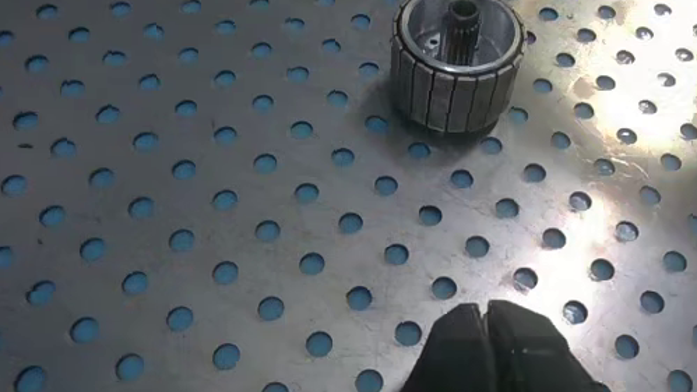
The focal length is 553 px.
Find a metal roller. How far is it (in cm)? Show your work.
Location: (456, 59)
Edges: (391, 59), (521, 59)
Span in the image = 521 − 391 = 130 px
Physical span ≈ 3.4 cm
Depth = focal length × physical span / span in the image = 553 × 3.4 / 130 = 14.5 cm
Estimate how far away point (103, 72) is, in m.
0.15
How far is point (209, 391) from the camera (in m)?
0.12
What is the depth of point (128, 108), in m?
0.15
